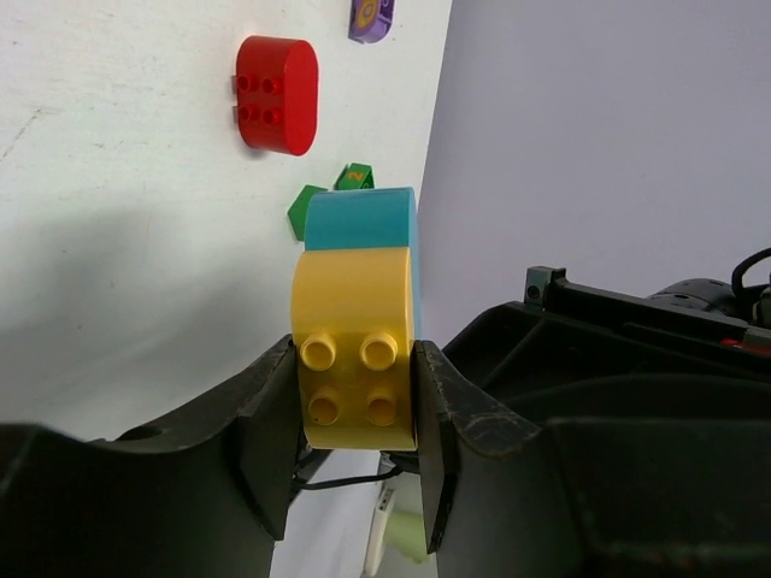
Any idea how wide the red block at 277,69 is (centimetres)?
I'd estimate 4.6 cm.
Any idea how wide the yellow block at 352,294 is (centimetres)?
I'd estimate 3.1 cm.
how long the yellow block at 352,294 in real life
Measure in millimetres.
Around 59 mm long.
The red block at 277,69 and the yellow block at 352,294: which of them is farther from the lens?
The red block is the farther one.
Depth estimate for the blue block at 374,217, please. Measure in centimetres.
About 14.2 cm from the camera.
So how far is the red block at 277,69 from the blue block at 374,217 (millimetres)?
I get 156 mm.
